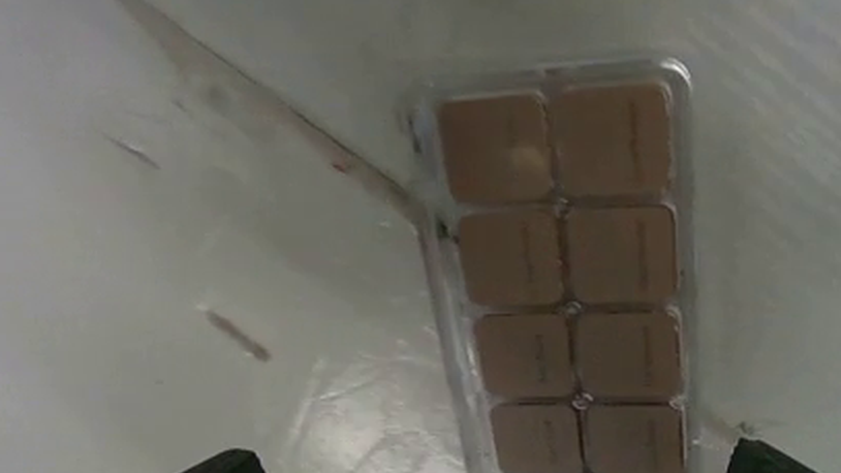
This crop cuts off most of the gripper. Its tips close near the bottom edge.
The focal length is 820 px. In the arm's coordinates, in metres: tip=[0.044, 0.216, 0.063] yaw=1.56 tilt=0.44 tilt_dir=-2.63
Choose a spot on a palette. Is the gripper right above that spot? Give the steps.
Palette: at (556, 232)
Where the gripper would land: (528, 385)
Gap right in the picture ≈ 0.006 m
Gap up in the picture ≈ 0.035 m
Picture right, in the arm's axes = (cos(yaw), sin(yaw)) = (cos(1.56), sin(1.56)) = (0.011, 1.000)
Picture up, in the arm's axes = (-sin(yaw), cos(yaw)) = (-1.000, 0.011)
Move = gap right * picture right + gap up * picture up = 0.006 * (0.011, 1.000) + 0.035 * (-1.000, 0.011) = (-0.035, 0.006) m
Target = tip + move = (0.044, 0.216) + (-0.035, 0.006) = (0.009, 0.222) m
Length of the move = sqrt((-0.035)^2 + 0.006^2) = 0.036 m
Lined up (within 0.02 m)? 0.036 >= 0.02, so no
